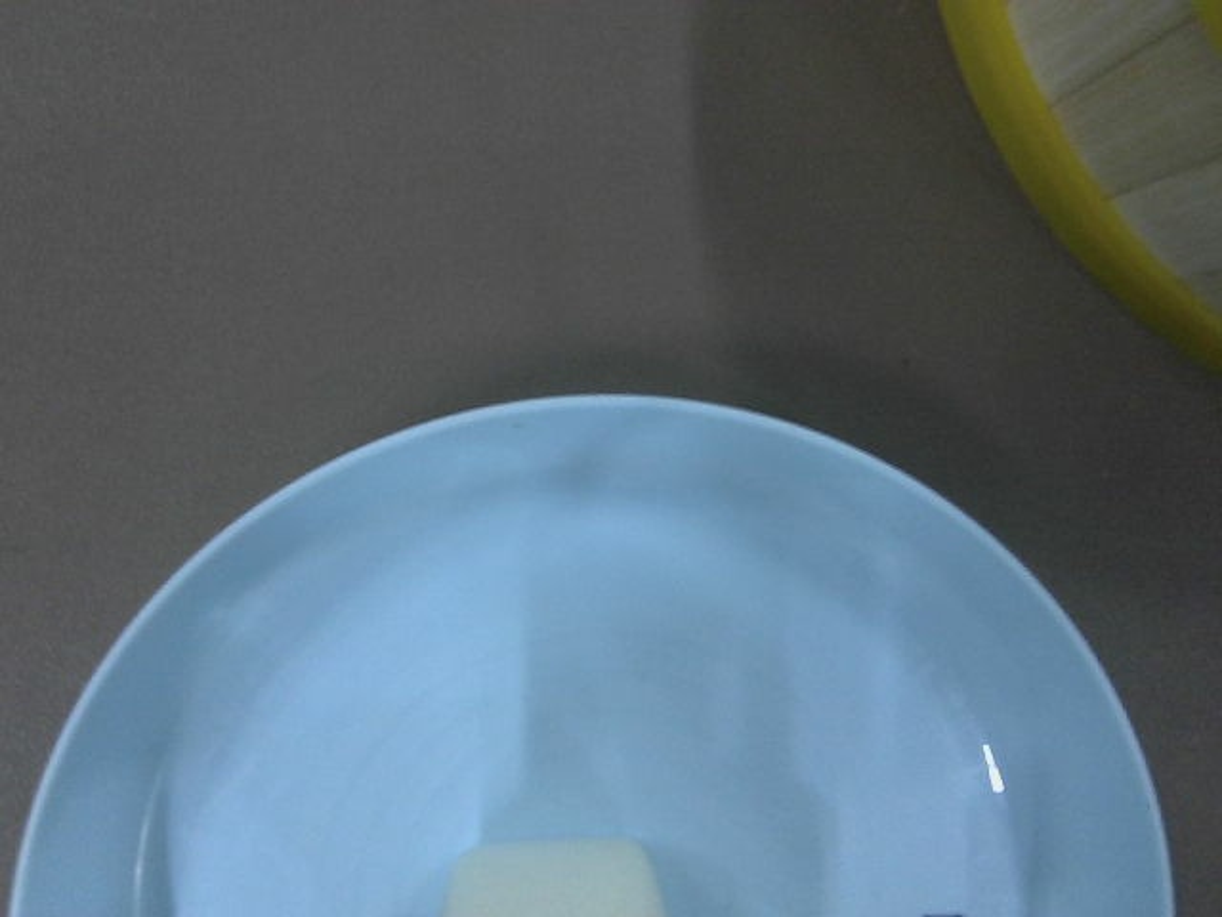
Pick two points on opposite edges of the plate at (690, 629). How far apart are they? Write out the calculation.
True size ≈ 15.1 cm
Opposite edges: (109, 656), (1091, 656)
Size in pixels = 1091 - 109 = 982 px
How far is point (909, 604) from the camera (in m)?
0.151
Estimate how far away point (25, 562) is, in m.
0.156
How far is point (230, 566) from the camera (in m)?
0.138
